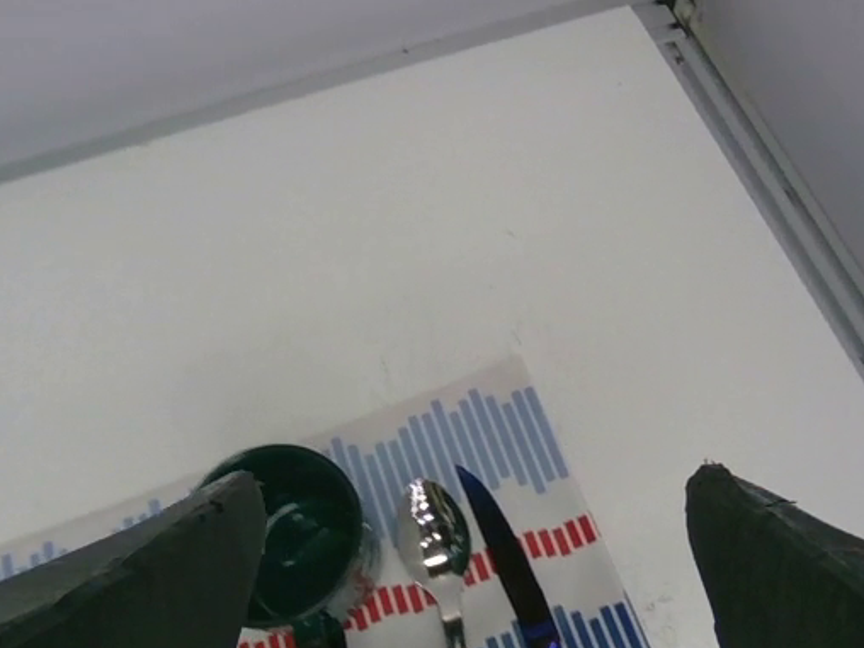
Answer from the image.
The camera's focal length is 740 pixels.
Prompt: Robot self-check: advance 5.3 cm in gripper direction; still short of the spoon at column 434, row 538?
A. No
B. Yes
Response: B.

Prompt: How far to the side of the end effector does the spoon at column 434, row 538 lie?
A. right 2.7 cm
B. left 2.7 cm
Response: B.

